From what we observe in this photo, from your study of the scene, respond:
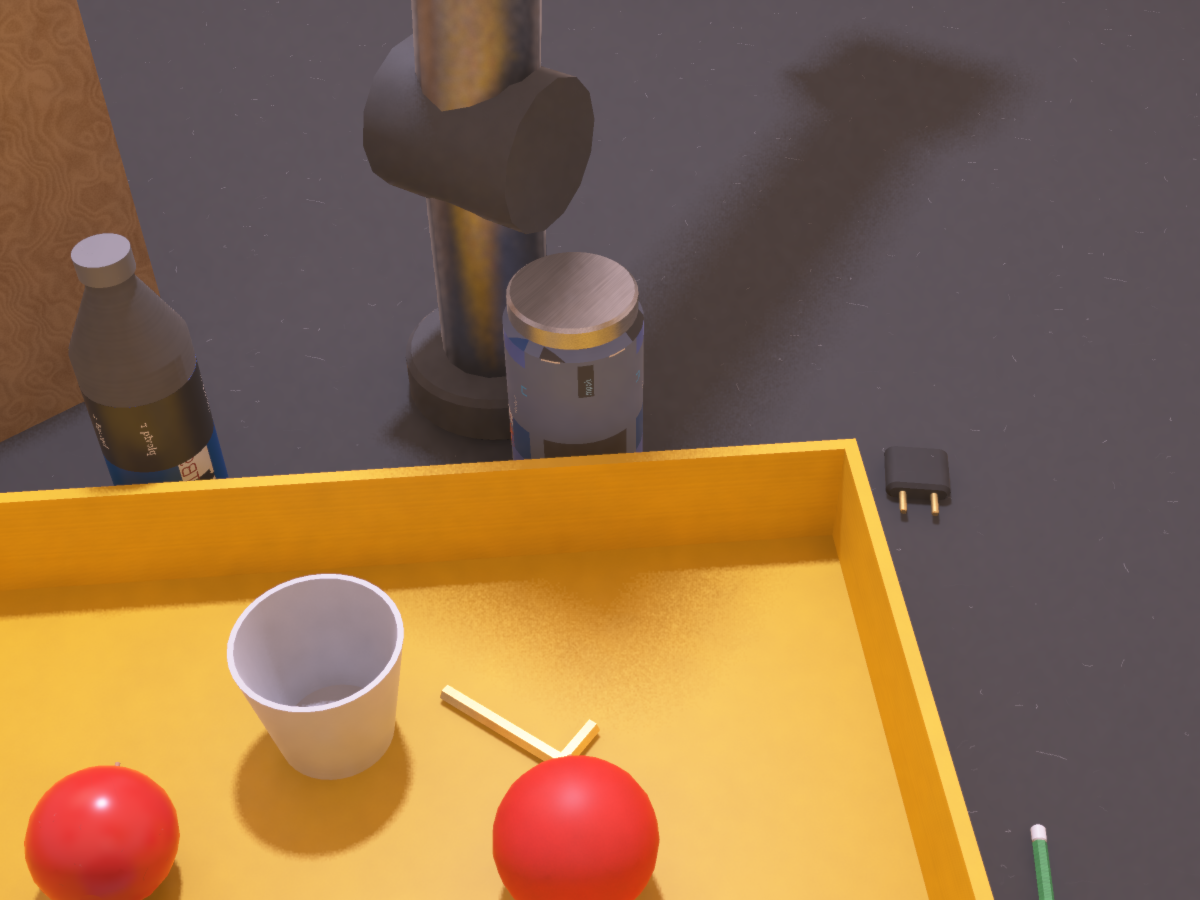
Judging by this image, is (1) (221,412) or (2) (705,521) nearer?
(2) (705,521)

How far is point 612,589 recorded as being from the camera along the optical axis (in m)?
0.84

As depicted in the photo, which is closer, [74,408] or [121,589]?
[121,589]

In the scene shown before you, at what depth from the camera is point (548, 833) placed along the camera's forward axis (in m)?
0.64

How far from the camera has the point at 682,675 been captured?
0.79 metres

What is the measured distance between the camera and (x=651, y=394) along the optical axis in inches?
37.98

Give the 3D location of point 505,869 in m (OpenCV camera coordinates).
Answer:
(-0.043, 0.191, 0.655)

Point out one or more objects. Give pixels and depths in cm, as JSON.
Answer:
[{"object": "jar", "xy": [574, 358], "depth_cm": 79.4}, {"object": "charger", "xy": [917, 475], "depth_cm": 88.7}]

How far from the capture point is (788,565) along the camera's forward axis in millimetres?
849

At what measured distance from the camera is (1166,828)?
0.72 meters

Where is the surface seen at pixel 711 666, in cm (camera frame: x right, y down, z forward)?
(6.2, 12.0, 79.7)

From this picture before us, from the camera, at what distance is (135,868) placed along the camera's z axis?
661 mm

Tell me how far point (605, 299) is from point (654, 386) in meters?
0.18

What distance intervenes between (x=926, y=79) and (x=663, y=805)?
0.77 meters

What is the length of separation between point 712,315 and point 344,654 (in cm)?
39.0

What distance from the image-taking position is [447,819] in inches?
28.72

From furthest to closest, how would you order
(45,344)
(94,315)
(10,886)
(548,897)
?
1. (45,344)
2. (94,315)
3. (10,886)
4. (548,897)

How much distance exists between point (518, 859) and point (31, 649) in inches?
13.20
